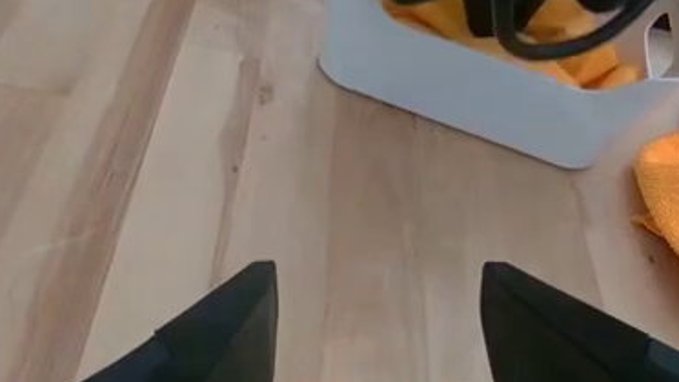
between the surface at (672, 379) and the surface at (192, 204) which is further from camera The surface at (192, 204) lies farther out.
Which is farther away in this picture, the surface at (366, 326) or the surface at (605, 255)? Looks like the surface at (605, 255).
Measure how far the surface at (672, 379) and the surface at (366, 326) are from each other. approx 0.196m
